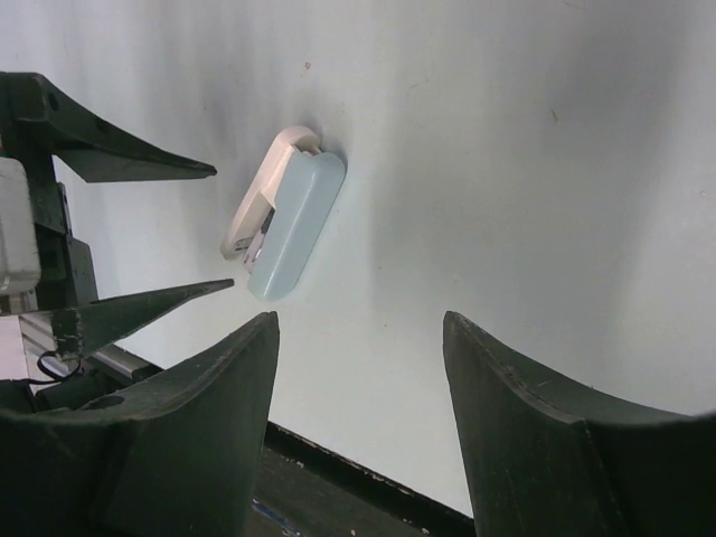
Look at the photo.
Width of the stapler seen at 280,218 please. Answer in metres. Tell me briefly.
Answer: Somewhere near 0.050 m.
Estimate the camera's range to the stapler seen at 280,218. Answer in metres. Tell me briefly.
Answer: It's roughly 0.253 m from the lens.
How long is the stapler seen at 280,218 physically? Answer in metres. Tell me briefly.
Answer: Best guess, 0.101 m.
